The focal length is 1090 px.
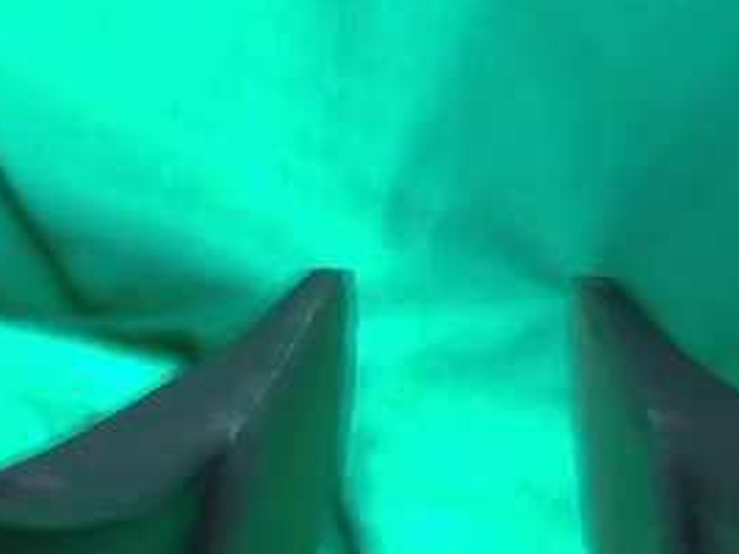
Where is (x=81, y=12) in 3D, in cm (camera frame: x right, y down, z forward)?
(-4.7, -4.4, 17.9)

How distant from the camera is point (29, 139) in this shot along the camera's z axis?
0.20 metres

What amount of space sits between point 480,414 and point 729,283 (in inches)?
1.96

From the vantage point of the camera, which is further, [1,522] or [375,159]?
[375,159]

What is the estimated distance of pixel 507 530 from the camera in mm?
183

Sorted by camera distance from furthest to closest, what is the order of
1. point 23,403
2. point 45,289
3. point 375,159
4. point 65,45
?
point 23,403, point 45,289, point 65,45, point 375,159

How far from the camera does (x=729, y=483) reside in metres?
0.07

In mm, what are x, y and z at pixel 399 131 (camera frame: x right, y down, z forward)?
(4, -21, 154)

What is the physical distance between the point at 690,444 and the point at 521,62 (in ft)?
0.22

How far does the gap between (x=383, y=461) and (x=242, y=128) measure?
62mm

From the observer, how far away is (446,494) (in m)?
0.19

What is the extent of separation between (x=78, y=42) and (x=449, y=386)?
0.274 feet

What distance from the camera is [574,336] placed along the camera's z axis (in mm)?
149

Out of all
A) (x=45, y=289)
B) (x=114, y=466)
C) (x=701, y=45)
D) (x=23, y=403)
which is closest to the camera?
(x=114, y=466)

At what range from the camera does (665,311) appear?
144 mm

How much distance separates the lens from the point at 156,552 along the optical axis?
6.4cm

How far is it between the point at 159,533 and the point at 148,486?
12 mm

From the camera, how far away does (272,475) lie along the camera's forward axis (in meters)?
0.10

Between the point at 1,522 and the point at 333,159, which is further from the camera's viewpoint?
the point at 333,159

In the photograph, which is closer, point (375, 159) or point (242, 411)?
point (242, 411)

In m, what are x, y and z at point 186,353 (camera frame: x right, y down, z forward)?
(-0.032, 0.013, 0.201)

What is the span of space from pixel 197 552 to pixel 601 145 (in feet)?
0.27

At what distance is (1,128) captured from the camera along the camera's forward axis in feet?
0.67
